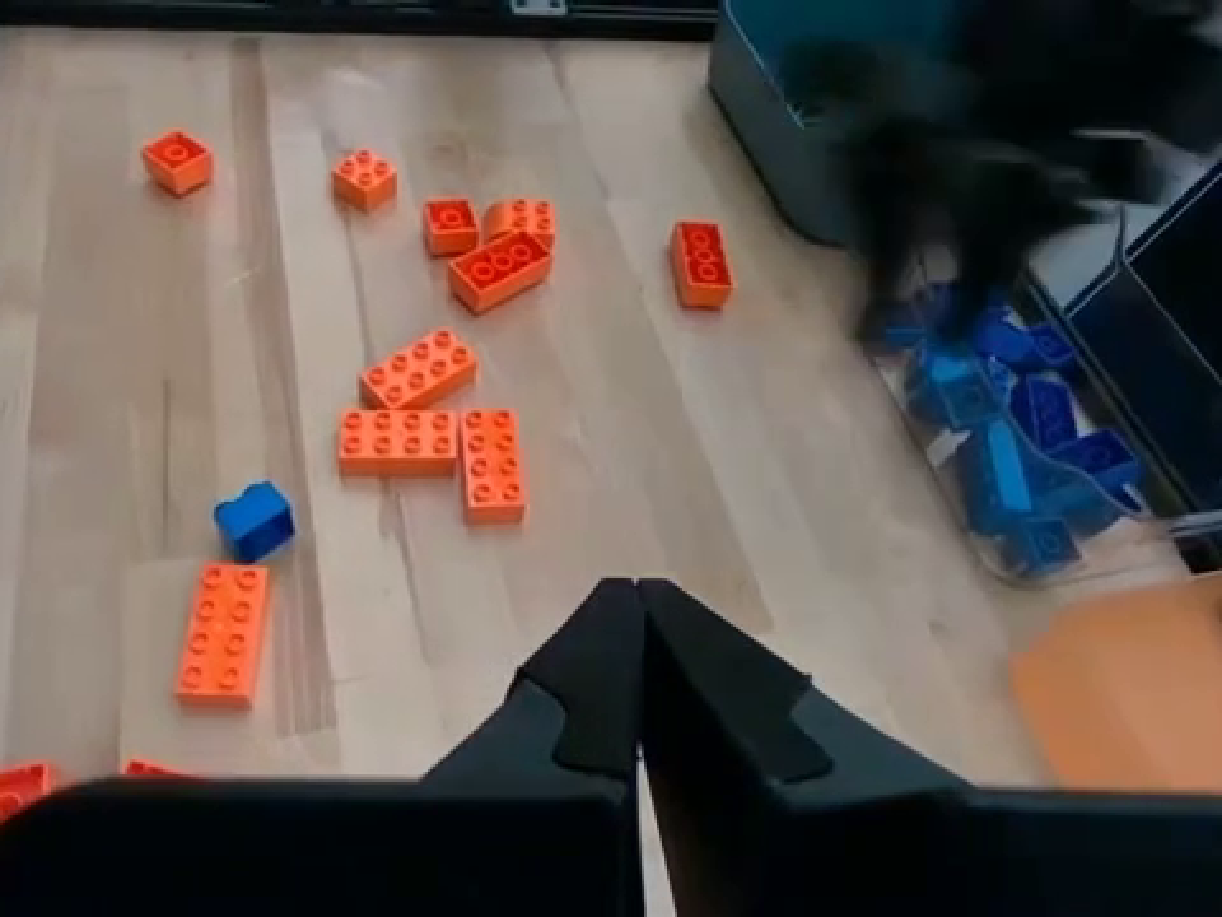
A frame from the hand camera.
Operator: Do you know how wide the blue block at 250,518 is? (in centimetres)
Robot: Probably around 3.4 cm.
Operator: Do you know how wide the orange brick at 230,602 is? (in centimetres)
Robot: Probably around 3.3 cm.
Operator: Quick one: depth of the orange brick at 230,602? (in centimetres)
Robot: About 39.0 cm from the camera.
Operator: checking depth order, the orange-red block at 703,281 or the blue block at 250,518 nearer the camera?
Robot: I'd say the blue block.
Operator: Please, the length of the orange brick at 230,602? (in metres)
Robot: Around 0.064 m long.
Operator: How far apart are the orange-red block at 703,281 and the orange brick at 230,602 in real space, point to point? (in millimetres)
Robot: Somewhere around 360 mm.
